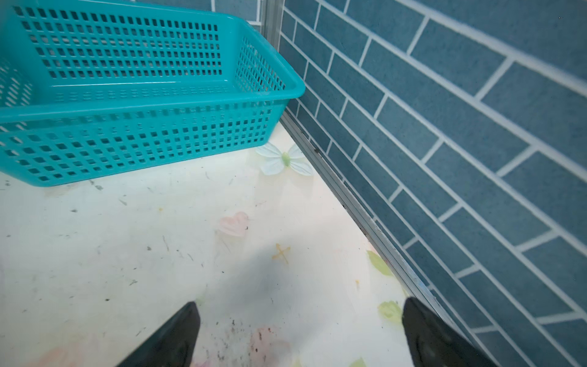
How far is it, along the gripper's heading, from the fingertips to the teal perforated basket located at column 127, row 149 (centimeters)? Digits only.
16.7
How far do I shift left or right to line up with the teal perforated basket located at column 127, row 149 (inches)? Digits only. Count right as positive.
-7.4
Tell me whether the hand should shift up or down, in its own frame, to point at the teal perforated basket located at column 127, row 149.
up
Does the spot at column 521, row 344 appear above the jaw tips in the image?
no
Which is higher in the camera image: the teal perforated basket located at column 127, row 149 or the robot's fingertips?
the teal perforated basket located at column 127, row 149
